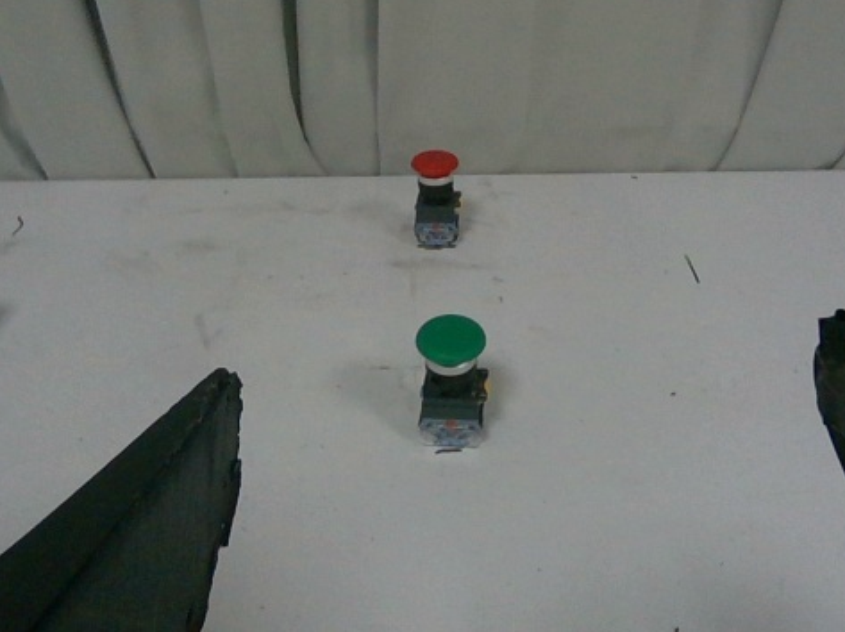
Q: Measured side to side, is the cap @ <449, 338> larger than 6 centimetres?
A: no
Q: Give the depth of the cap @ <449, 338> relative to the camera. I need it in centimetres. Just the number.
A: 38.9
